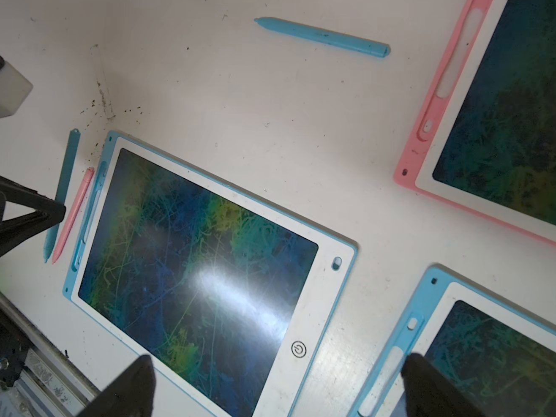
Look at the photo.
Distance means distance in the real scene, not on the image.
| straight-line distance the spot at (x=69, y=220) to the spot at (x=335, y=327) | 0.317 m |
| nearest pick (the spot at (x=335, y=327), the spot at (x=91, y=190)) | the spot at (x=335, y=327) |
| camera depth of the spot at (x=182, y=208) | 0.277 m |
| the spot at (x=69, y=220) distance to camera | 0.329 m |
